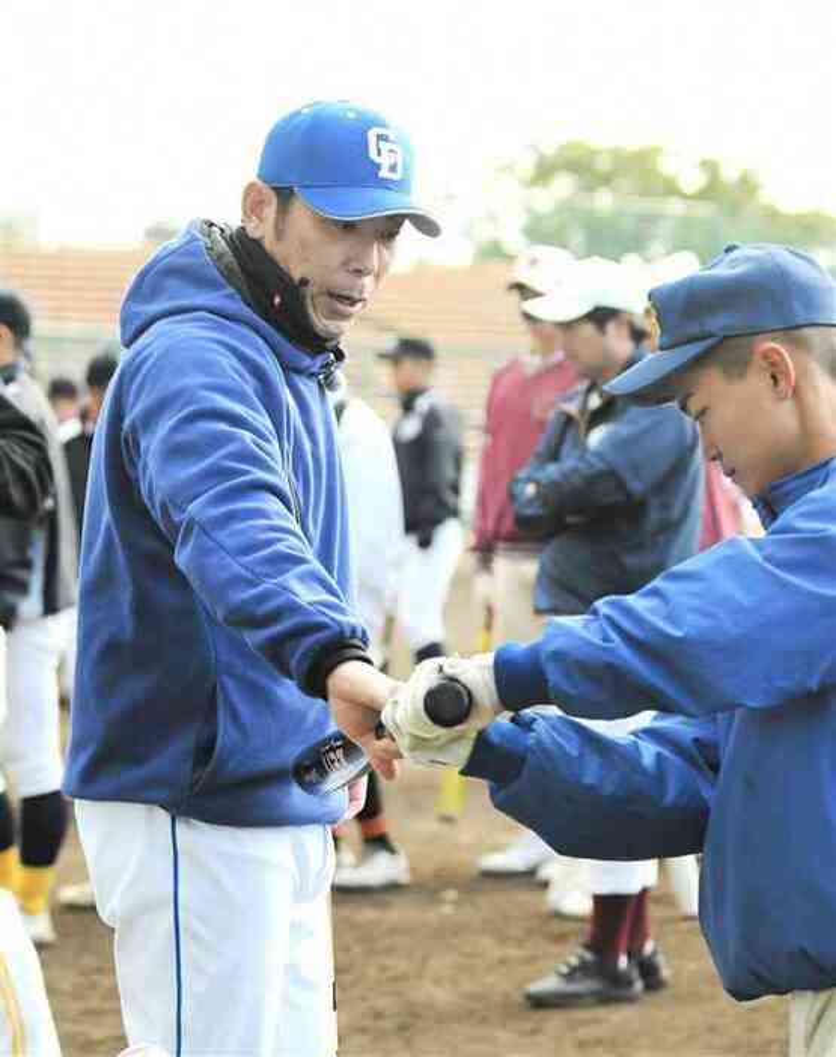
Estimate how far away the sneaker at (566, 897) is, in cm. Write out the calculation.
Edges: (546, 899), (592, 899)
Actual span across the line of sight ≈ 17.9 cm
Span in the image = 592 − 546 = 46 px
Focal length ≈ 2070 px
Distance = focal length × actual span / span in the image = 2070 × 17.9 / 46 = 805.5 cm
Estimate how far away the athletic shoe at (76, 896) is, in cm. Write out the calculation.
Edges: (57, 895), (94, 895)
Actual span across the line of sight ≈ 14.8 cm
Span in the image = 94 − 57 = 37 px
Distance = focal length × actual span / span in the image = 2070 × 14.8 / 37 = 828.0 cm
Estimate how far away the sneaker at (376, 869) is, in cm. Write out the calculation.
Edges: (335, 872), (410, 871)
Actual span across the line of sight ≈ 30.9 cm
Span in the image = √((410 − 335)² + (872 − 871)²) = 75 px
Distance = focal length × actual span / span in the image = 2070 × 30.9 / 75 = 852.8 cm
